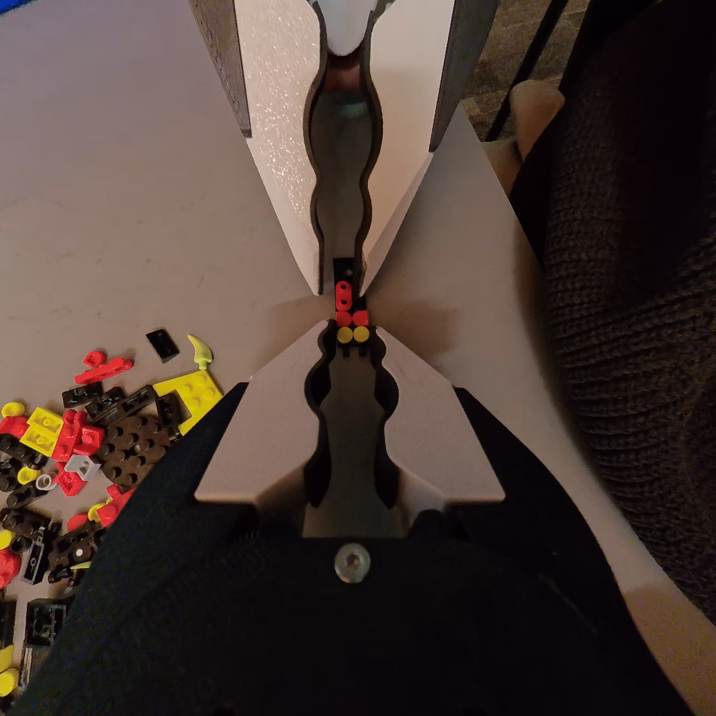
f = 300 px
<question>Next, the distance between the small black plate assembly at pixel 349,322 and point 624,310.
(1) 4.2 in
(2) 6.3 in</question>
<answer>1</answer>
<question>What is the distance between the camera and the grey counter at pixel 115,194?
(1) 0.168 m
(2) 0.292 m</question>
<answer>1</answer>
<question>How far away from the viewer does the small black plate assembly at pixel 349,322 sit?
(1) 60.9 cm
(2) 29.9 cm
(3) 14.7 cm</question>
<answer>3</answer>
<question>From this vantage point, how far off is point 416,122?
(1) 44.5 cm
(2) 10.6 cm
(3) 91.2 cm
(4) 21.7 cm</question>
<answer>2</answer>
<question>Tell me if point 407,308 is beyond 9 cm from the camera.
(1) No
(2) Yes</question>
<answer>2</answer>
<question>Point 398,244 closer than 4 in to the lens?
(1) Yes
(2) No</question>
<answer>2</answer>
